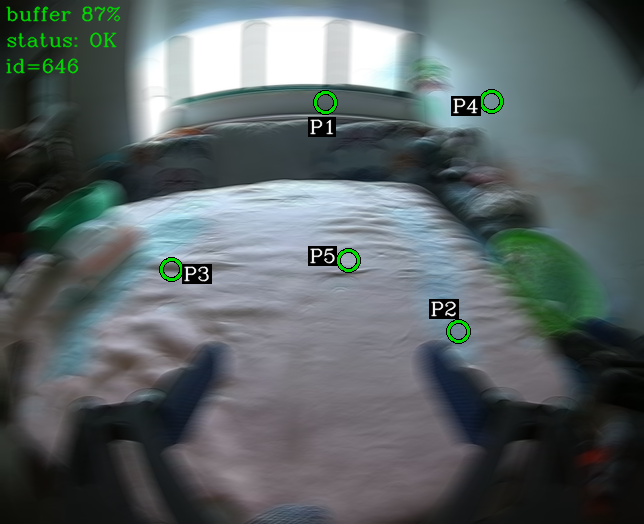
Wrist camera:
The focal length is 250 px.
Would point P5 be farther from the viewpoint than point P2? yep
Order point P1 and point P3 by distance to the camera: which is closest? point P3
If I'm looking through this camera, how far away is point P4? 88.1 centimetres
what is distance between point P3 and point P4 162.8 centimetres
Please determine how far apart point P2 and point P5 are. 18.4 centimetres
